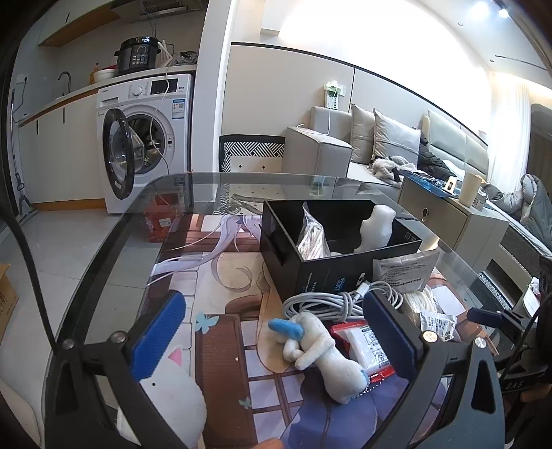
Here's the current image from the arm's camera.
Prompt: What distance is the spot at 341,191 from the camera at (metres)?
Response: approximately 0.602 m

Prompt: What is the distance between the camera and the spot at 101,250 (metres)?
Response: approximately 0.244 m

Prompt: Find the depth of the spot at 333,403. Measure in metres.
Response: approximately 0.126 m

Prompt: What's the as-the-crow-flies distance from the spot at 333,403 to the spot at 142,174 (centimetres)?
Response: approximately 129.6 cm

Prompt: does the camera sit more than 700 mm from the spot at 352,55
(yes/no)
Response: yes

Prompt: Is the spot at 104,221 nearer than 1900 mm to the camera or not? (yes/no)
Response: yes

